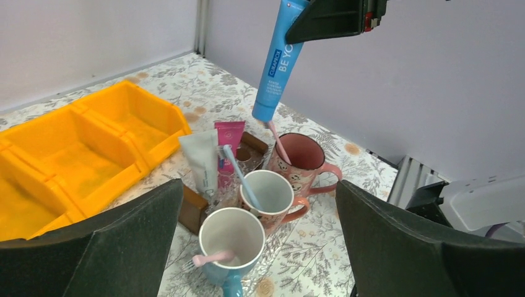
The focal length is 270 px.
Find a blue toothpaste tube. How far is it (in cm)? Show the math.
Position in the image: (283, 52)
Edges: (267, 56), (294, 63)
Size in the image = sqrt((294 - 267)^2 + (63 - 56)^2) = 28 px
Real size ≈ 3.4 cm
Distance = focal length * real size / size in the image = 270 * 3.4 / 28 = 32.8 cm
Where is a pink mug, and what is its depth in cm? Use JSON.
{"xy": [305, 151], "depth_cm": 48.1}
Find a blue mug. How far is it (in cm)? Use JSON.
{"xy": [232, 230], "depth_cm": 37.2}
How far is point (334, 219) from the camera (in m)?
0.518
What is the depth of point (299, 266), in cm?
43.4
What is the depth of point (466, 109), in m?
0.600
